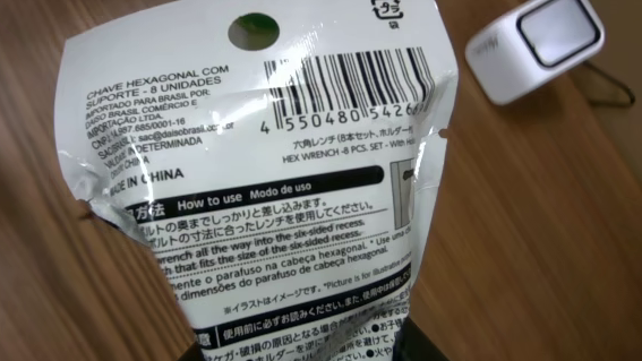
Looking at this photo, what's the depth of the white scanner seen at <538, 39>?
Options: 0.42 meters | 0.64 meters
Answer: 0.42 meters
How far back from the lens is the barcode seen at <348, 84>?
Options: 0.06 meters | 0.10 meters
Answer: 0.06 meters
Estimate the camera's range to the white hex-wrench packet seen at <264, 173>.
Options: 0.06 meters | 0.09 meters
Answer: 0.06 meters
Give me the range from the camera to the spot at <88, 260>.
Options: 0.29 meters | 0.10 meters | 0.17 meters | 0.50 meters
Answer: 0.29 meters
Tell me the distance from the camera to the spot at <463, 126>.
Options: 0.76 meters | 0.44 meters
Answer: 0.44 meters
What's the distance to the spot at <459, 241> from the camera position?
Options: 0.22 meters | 0.40 meters
Answer: 0.40 meters
